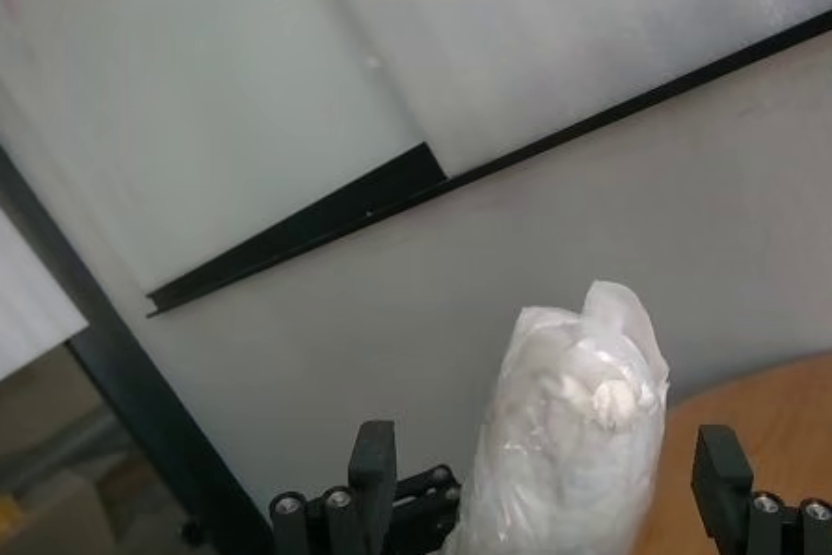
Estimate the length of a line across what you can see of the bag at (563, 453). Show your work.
Real size ≈ 4.7 cm
Endpoints: (480, 425), (654, 485)
Size in pixels = √((654 − 480)² + (485 − 425)²) = 184 px
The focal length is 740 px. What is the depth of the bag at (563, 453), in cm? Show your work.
Distance from the camera = focal length × real size / size in pixels = 740 × 4.7 / 184 = 18.9 cm
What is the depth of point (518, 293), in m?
0.82
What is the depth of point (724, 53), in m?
0.49
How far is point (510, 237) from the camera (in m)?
0.77
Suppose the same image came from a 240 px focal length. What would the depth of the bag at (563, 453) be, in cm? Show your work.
Distance from the camera = focal length × real size / size in pixels = 240 × 4.7 / 184 = 6.1 cm
